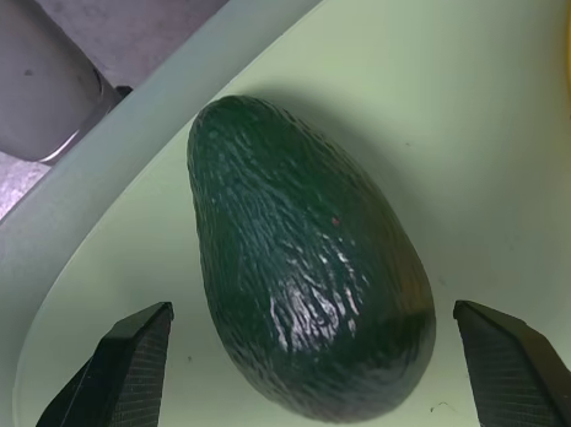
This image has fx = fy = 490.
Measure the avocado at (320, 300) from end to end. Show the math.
Real size: about 9.9 cm
Opposite edges: (220, 99), (378, 416)
Size in pixels = sqrt((378 - 220)^2 + (416 - 99)^2) = 354 px
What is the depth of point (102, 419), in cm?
8.3
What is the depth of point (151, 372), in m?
0.110
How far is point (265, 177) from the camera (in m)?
0.124
